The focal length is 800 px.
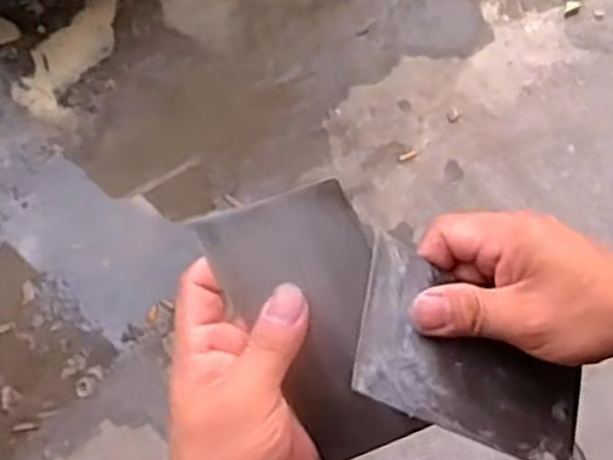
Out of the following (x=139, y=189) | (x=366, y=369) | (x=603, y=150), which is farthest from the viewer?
(x=139, y=189)

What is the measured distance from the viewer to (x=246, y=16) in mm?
1872

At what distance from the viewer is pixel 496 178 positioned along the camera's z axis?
5.482 feet

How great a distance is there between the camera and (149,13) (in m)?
1.913

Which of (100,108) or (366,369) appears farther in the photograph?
(100,108)

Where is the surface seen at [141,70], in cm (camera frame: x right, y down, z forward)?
(-37.7, -36.5, 188.2)

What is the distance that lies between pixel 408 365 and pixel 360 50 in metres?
1.548

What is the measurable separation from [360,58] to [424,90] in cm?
16.8

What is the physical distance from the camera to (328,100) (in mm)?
1822

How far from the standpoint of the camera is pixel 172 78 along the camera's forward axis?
6.107 ft

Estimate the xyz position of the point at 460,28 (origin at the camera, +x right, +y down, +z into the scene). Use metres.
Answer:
(0.359, -0.470, 1.840)

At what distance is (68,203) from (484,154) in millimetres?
902

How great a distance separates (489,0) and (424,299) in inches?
64.70

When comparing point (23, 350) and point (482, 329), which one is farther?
point (23, 350)

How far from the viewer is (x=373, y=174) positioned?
5.708ft

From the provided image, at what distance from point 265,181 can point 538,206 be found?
581 millimetres

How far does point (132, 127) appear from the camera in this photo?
6.079 ft

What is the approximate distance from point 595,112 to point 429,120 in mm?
364

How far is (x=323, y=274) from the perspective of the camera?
0.380m

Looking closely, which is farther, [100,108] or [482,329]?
[100,108]

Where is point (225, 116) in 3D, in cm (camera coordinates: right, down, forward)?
(-17.9, -25.5, 181.8)

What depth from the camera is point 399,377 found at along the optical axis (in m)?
0.367

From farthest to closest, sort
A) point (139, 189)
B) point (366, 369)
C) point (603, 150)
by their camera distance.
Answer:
1. point (139, 189)
2. point (603, 150)
3. point (366, 369)
